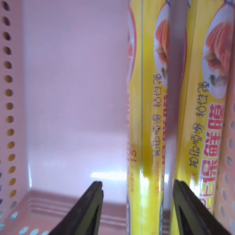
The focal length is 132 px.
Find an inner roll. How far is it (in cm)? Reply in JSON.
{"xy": [146, 101], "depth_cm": 11.2}
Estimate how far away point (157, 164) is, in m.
0.118
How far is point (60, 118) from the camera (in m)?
0.172
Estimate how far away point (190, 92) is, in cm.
11.6
